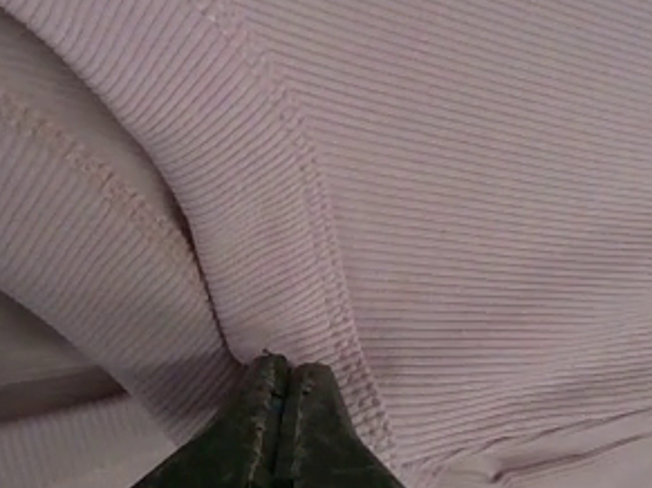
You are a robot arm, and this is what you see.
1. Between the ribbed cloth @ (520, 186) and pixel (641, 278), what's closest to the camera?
ribbed cloth @ (520, 186)
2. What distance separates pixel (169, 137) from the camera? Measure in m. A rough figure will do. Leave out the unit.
0.14
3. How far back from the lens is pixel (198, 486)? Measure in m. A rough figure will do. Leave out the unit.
0.09
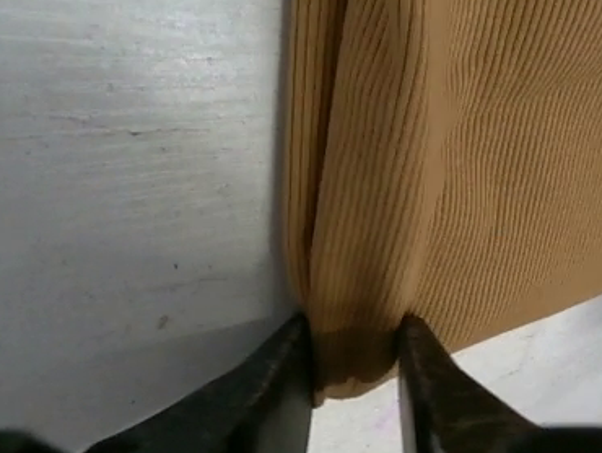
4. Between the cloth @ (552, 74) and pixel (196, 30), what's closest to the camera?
pixel (196, 30)
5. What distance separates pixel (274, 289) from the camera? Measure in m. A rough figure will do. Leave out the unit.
0.14
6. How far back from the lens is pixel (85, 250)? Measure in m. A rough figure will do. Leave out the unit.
0.11
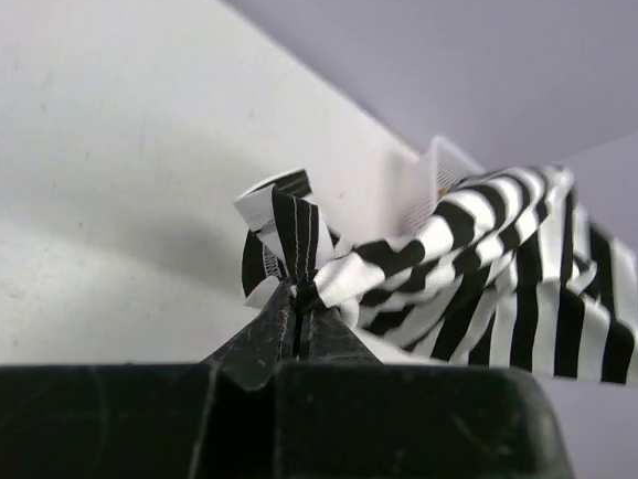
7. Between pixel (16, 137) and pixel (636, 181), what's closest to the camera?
pixel (16, 137)
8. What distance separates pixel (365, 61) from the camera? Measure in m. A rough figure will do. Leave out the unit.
0.78
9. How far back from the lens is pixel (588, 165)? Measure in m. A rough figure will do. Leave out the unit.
0.90
